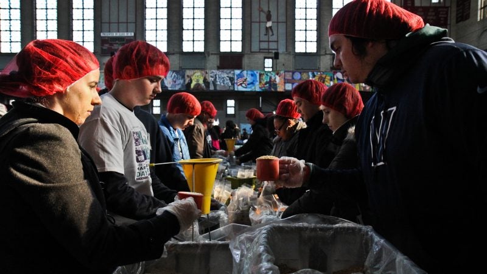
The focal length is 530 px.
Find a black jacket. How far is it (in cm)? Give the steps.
Location: (310, 153)
Endpoints: (290, 213), (322, 112)
Size in pixels = √((322 - 290)² + (213 - 112)²) = 106 px
Physical size ≈ 58.4 cm
Depth = focal length · physical size / size in pixels = 530 · 58.4 / 106 = 292.0 cm
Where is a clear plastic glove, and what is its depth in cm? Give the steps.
Location: (182, 212)
Endpoints: (157, 209), (199, 215)
Size in pixels = √((199 - 157)² + (215 - 209)²) = 42 px
Physical size ≈ 13.3 cm
Depth = focal length · physical size / size in pixels = 530 · 13.3 / 42 = 167.8 cm
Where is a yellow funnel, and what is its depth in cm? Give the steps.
Location: (201, 178)
Endpoints: (198, 159), (207, 213)
Size in pixels = √((207 - 198)² + (213 - 159)²) = 55 px
Physical size ≈ 19.9 cm
Depth = focal length · physical size / size in pixels = 530 · 19.9 / 55 = 191.8 cm
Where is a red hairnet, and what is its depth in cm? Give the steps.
Location: (139, 61)
Endpoints: (113, 63), (168, 60)
Size in pixels = √((168 - 113)² + (63 - 60)²) = 55 px
Physical size ≈ 23.3 cm
Depth = focal length · physical size / size in pixels = 530 · 23.3 / 55 = 224.5 cm
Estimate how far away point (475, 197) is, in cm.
146.5
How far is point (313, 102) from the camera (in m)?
3.196
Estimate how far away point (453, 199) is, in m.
1.476
